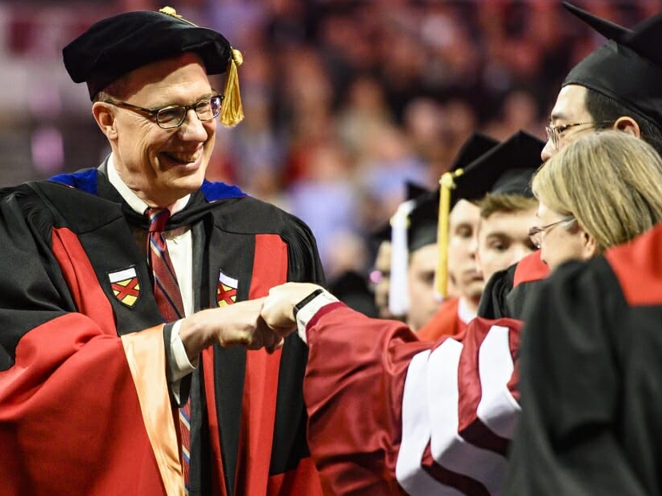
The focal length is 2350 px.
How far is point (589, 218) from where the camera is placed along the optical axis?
4877mm

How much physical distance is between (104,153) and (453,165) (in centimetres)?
1175

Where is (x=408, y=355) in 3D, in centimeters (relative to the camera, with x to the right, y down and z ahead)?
(19, 26, 566)

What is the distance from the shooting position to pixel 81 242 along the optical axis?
644 centimetres

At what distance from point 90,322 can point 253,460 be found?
626 millimetres

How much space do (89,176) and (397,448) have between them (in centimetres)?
176

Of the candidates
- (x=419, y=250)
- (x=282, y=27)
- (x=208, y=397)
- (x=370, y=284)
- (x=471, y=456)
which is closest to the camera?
(x=471, y=456)

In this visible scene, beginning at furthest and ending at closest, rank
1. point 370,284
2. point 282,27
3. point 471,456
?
point 282,27
point 370,284
point 471,456

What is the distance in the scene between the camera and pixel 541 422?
3820 mm

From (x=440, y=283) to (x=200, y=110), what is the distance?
108 inches

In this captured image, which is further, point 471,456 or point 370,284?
point 370,284

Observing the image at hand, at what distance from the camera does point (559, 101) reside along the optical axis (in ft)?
23.3

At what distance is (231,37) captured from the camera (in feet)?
73.7

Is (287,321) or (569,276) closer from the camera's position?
(569,276)

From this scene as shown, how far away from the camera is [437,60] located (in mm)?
22549

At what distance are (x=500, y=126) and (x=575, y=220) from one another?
16.9m

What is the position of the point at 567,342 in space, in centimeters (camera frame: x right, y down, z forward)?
(39, 16, 386)

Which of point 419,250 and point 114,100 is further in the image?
point 419,250

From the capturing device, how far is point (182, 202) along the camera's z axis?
272 inches

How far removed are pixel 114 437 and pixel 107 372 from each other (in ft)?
0.60

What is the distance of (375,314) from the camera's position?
13.2 metres

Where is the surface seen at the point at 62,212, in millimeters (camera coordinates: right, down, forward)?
(-746, -99, 6524)

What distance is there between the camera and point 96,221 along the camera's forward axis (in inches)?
257
